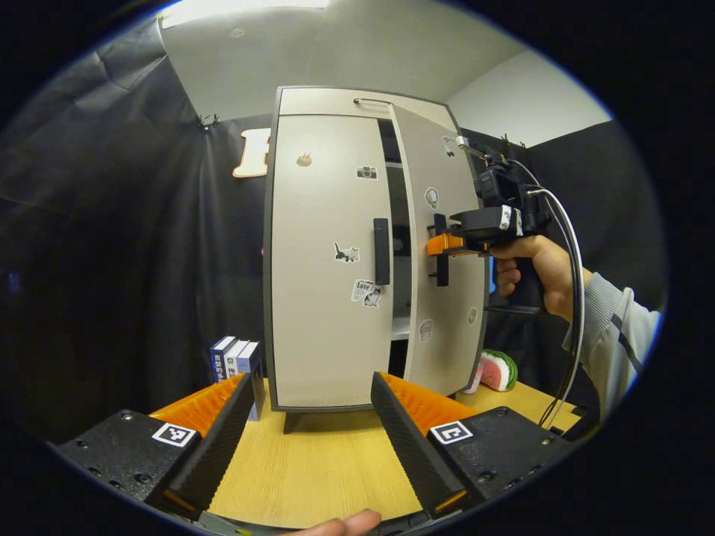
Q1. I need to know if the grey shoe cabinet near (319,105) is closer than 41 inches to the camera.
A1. Yep.

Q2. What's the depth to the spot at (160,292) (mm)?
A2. From the lens, the spot at (160,292) is about 597 millimeters away.

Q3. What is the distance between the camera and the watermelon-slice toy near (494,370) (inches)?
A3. From where the picture was taken, the watermelon-slice toy near (494,370) is about 26.2 inches away.

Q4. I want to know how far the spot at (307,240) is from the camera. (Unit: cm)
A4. Relative to the camera, the spot at (307,240) sits at a depth of 46.2 centimeters.

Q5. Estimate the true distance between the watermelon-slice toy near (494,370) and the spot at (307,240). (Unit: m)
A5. From the watermelon-slice toy near (494,370) to the spot at (307,240) it is 0.781 meters.

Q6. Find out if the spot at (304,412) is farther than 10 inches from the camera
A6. Yep.

